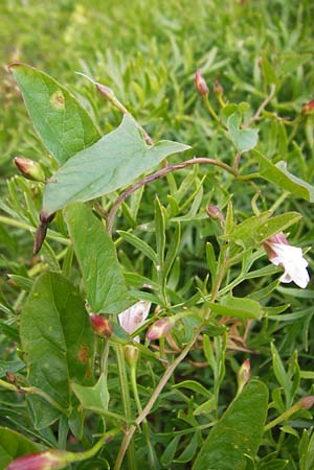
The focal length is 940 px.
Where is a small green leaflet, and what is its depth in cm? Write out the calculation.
Position in the image: (106, 166)
Edge pixels: (44, 197), (187, 145)
Apparent size = sqrt((187 - 44)^2 + (197 - 145)^2) = 152 px
Actual size: about 3.9 cm
Distance from the camera = focal length * actual size / apparent size = 940 * 3.9 / 152 = 24.1 cm
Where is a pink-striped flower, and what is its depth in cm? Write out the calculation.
Position in the image: (288, 259)
Edge pixels: (270, 237), (306, 286)
Apparent size = sqrt((306 - 270)^2 + (286 - 237)^2) = 61 px
Actual size: about 1.6 cm
Distance from the camera = focal length * actual size / apparent size = 940 * 1.6 / 61 = 24.7 cm
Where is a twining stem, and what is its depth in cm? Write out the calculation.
Position in the image: (164, 378)
Edge pixels: (114, 468), (225, 263)
Apparent size = sqrt((225 - 114)^2 + (468 - 263)^2) = 233 px
Actual size: about 6.2 cm
Distance from the camera = focal length * actual size / apparent size = 940 * 6.2 / 233 = 25.0 cm
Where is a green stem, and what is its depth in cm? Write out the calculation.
Position in the image: (160, 175)
Edge pixels: (108, 214), (259, 173)
Apparent size = sqrt((259 - 108)^2 + (214 - 173)^2) = 156 px
Actual size: about 4.4 cm
Distance from the camera = focal length * actual size / apparent size = 940 * 4.4 / 156 = 26.5 cm
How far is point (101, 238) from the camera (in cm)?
24.3
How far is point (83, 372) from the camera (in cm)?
25.0
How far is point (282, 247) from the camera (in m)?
0.254
